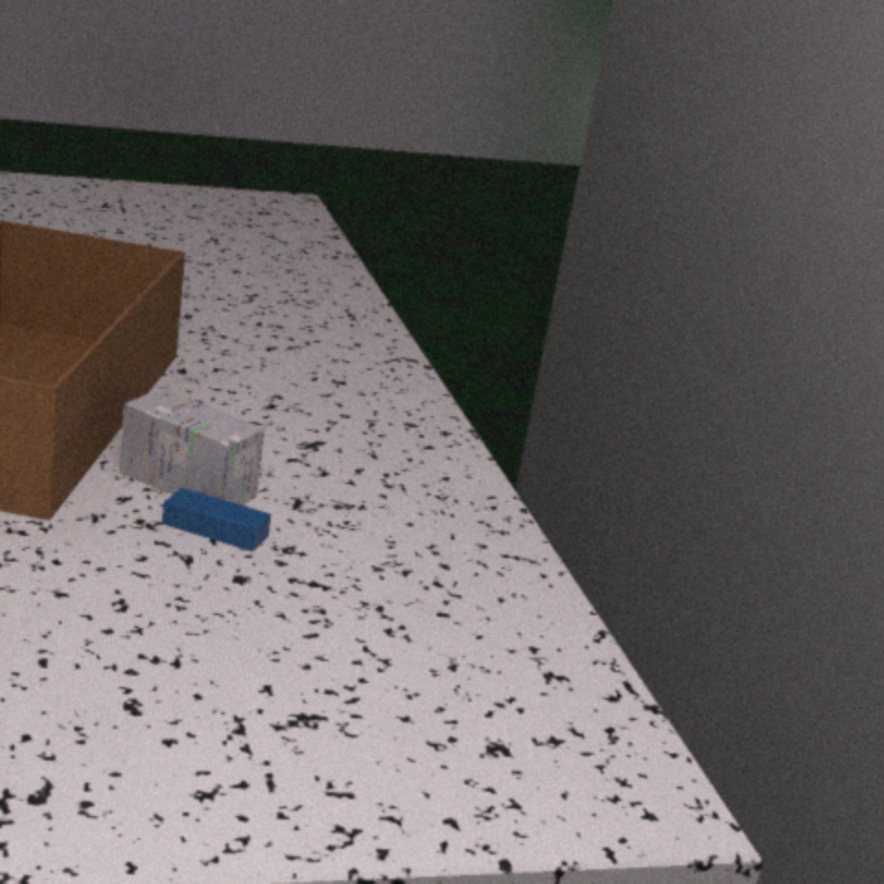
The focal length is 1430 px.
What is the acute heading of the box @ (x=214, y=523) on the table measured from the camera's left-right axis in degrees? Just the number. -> 17
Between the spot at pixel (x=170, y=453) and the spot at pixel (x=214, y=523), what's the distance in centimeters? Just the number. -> 6.2
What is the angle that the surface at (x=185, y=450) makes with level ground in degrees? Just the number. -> 90
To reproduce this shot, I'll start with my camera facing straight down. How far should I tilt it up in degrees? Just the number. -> 66
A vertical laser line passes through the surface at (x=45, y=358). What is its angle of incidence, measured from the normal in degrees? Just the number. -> 0
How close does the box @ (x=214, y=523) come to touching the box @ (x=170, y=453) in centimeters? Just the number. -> 0.7
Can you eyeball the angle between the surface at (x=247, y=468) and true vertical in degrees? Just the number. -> 0
